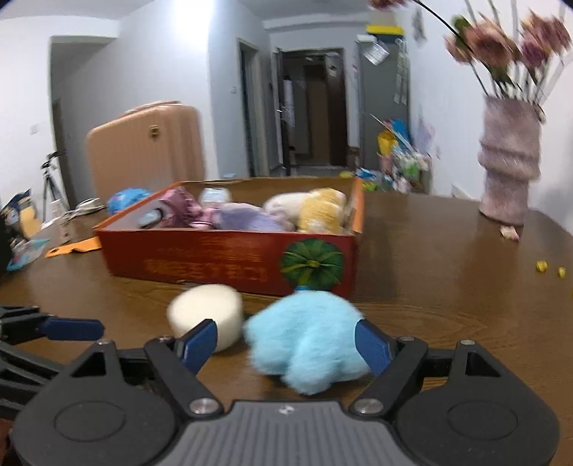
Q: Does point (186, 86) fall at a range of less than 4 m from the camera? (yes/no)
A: yes
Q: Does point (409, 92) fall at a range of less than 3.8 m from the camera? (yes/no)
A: yes
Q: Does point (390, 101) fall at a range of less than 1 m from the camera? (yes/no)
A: no
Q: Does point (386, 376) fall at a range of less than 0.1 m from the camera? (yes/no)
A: yes
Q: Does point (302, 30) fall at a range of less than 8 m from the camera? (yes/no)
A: yes
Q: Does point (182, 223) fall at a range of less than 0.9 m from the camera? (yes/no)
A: yes
